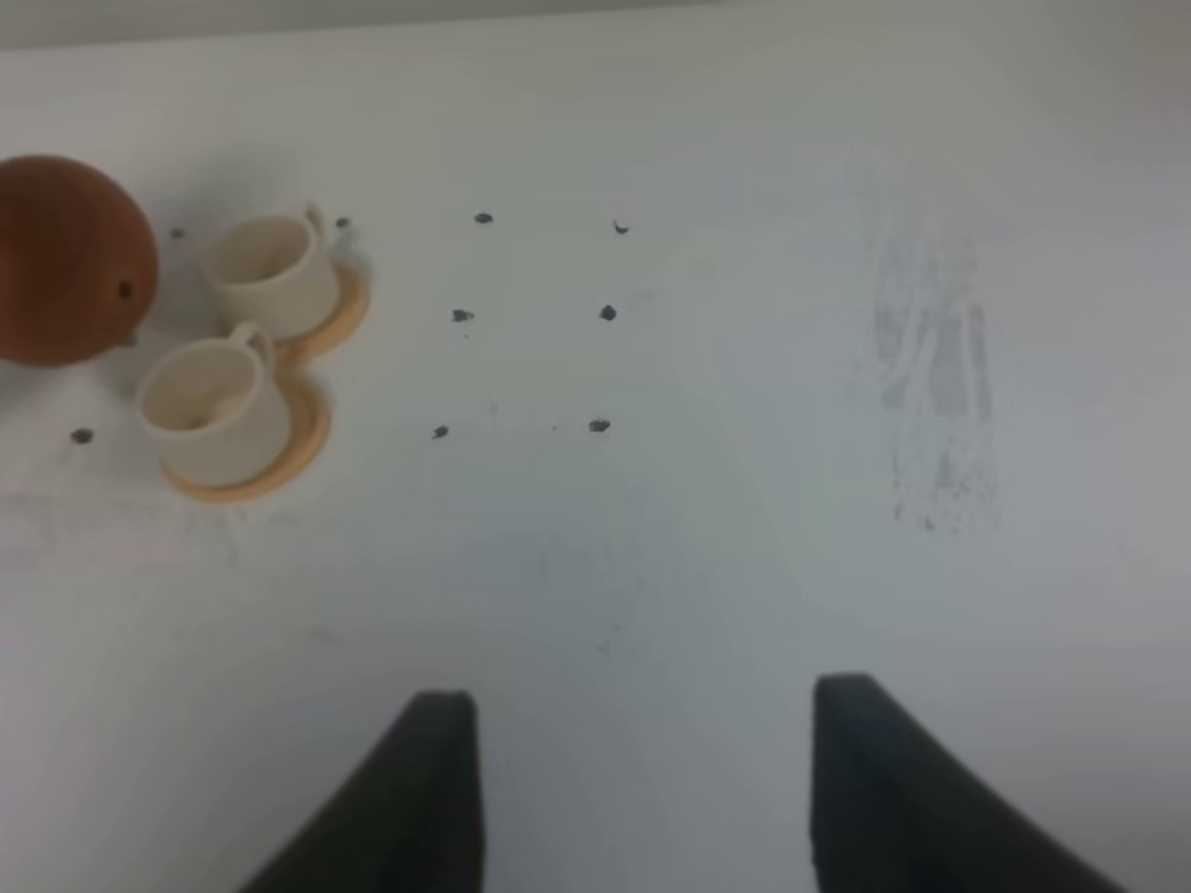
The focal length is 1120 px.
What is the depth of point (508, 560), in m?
0.441
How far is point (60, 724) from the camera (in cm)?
42.2
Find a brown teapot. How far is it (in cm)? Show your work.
Pixel: (77, 240)
Edge pixels: (79, 162), (79, 359)
Size in pixels = 359 - 162 = 197 px
Actual size ≈ 7.5 cm
Distance = focal length · actual size / size in pixels = 1120 · 7.5 / 197 = 42.6 cm
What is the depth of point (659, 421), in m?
0.477
